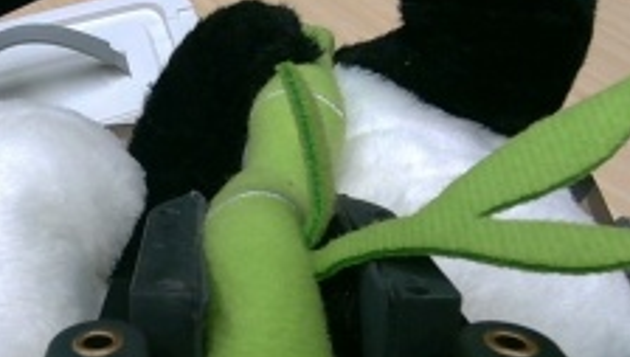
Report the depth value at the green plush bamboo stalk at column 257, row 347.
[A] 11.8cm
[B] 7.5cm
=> B
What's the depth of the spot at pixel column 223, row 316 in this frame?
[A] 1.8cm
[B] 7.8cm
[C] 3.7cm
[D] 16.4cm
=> B
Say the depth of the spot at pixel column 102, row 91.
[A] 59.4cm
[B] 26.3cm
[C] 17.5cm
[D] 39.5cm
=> D
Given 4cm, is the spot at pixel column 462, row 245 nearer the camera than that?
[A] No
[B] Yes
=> A
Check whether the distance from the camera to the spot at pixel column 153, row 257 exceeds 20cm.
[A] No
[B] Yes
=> A
